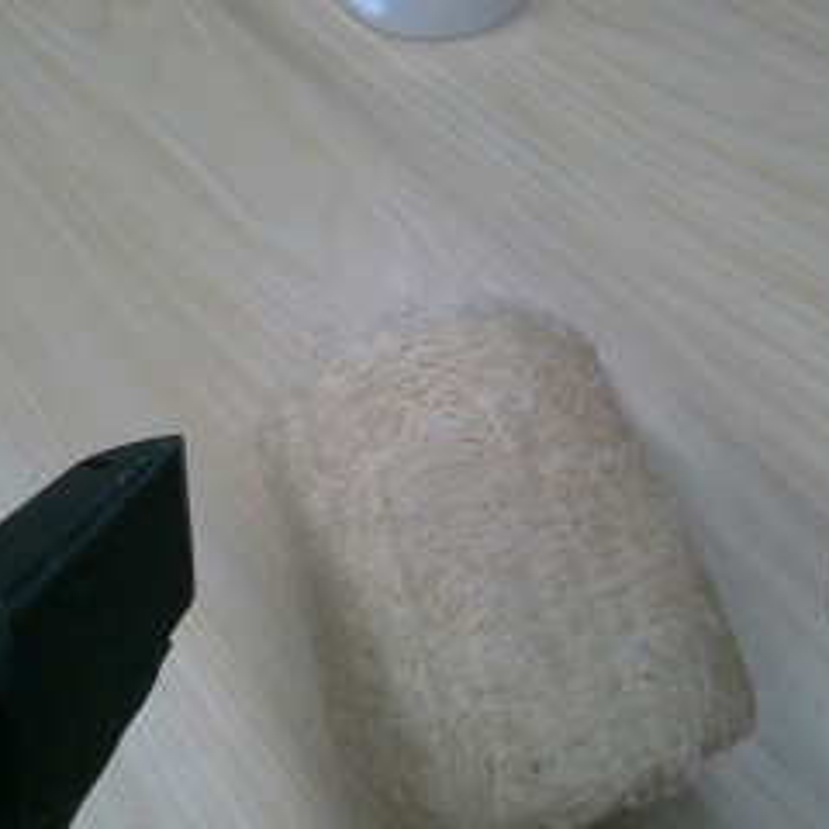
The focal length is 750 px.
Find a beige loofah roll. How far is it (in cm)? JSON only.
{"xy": [537, 675], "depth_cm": 8.9}
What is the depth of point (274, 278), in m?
0.20
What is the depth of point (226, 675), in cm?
14.8
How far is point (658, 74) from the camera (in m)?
0.24
